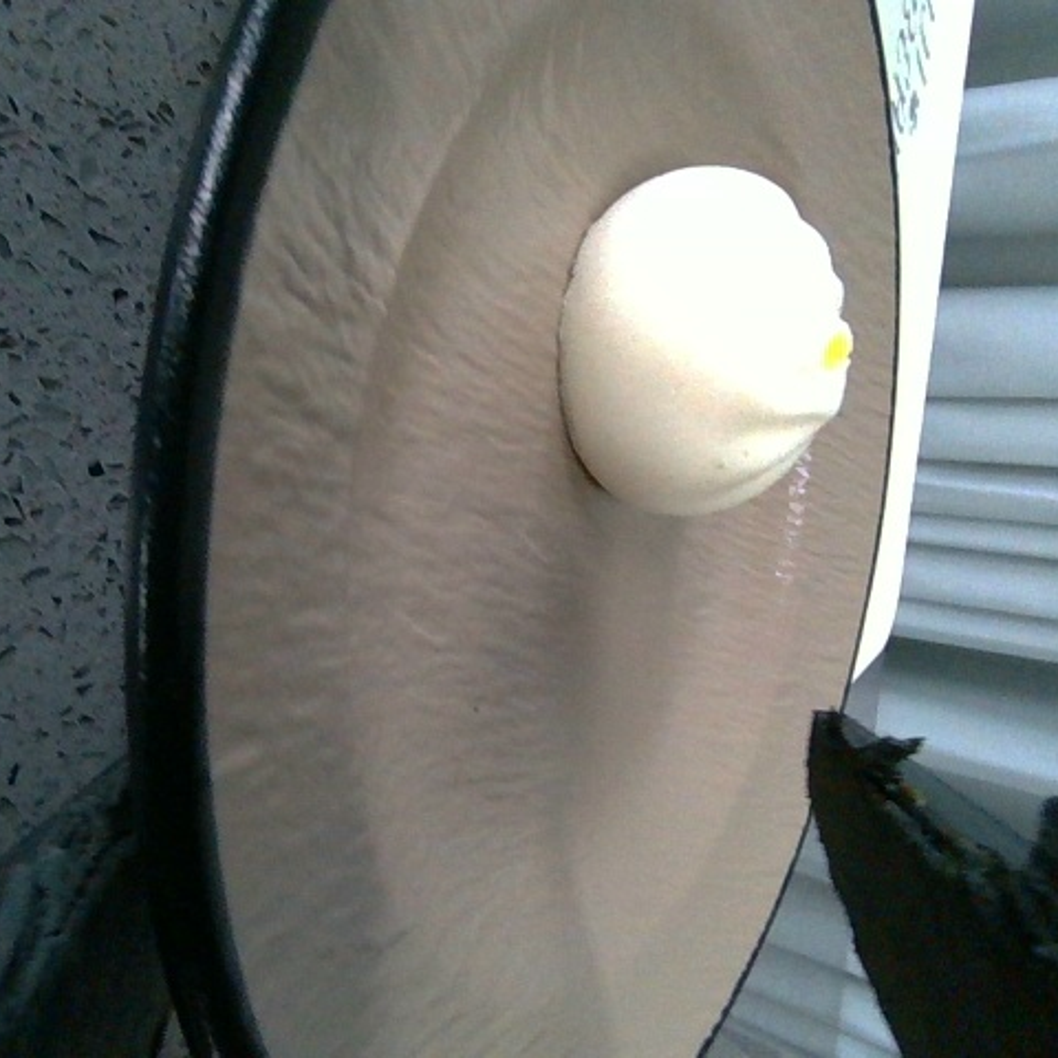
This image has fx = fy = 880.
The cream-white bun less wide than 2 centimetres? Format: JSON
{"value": false}
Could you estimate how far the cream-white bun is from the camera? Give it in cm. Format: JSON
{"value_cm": 12.4}
